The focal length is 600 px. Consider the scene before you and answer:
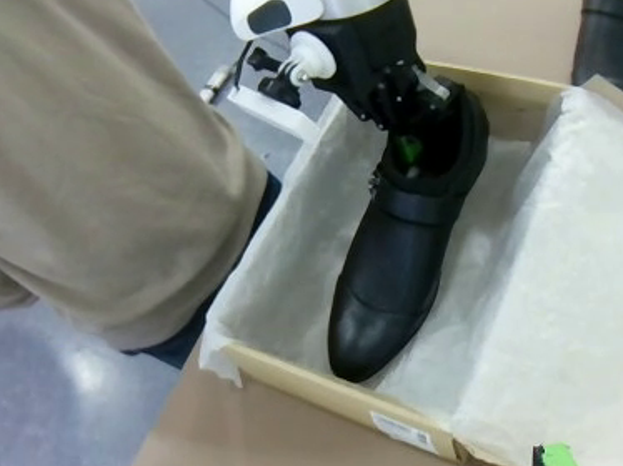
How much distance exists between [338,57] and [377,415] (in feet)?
0.849

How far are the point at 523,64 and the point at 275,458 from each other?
1.763 ft

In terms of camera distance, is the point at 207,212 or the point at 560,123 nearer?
the point at 560,123

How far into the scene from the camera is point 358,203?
63.2 cm

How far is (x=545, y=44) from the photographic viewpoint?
2.311ft

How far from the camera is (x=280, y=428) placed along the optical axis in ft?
1.803

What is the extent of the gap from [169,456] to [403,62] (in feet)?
1.411

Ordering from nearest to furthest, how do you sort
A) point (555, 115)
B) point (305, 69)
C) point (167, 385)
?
1. point (305, 69)
2. point (555, 115)
3. point (167, 385)

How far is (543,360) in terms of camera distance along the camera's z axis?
415mm

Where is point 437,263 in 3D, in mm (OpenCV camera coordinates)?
(105, 25, 500)

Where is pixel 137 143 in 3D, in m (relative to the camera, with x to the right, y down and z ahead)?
(-0.186, -0.097, 0.627)

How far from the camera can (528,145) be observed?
60.2cm

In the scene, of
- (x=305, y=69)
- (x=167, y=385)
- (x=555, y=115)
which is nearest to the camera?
(x=305, y=69)

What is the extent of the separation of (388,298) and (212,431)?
0.228 m

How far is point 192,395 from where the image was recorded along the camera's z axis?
59.6cm

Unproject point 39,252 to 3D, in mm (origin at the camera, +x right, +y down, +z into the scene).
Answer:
(-280, 15, 581)

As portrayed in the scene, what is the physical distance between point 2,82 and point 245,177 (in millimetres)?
394

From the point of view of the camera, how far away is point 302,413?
1.808ft

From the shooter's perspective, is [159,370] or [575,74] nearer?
[575,74]

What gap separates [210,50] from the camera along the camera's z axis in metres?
2.284

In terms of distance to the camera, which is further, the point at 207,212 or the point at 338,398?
the point at 207,212

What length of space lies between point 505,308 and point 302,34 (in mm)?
241

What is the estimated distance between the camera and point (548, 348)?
419 millimetres
